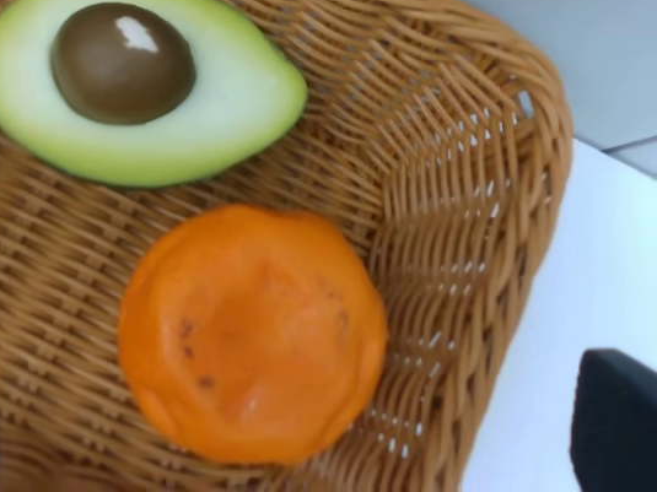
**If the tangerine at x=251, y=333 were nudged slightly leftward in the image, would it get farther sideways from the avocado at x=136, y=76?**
no

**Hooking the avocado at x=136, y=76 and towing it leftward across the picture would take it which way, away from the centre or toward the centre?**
away from the centre

